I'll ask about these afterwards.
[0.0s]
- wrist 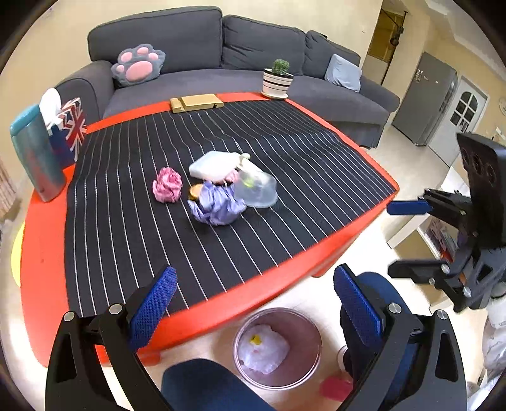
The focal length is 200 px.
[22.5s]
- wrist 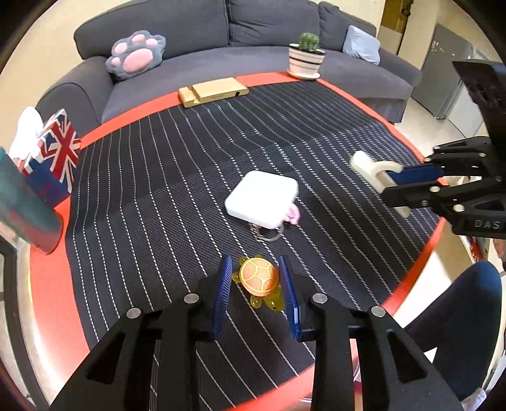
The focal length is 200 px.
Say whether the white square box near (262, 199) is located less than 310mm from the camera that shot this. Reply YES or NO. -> YES
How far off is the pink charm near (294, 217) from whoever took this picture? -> 181mm
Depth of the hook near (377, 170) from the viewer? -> 132mm
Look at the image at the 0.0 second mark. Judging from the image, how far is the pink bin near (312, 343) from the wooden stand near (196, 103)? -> 659mm
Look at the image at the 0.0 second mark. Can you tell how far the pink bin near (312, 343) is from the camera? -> 399mm
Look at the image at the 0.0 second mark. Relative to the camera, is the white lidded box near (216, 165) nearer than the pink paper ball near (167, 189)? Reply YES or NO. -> NO
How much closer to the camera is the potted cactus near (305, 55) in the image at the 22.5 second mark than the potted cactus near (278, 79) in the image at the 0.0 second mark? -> 130mm
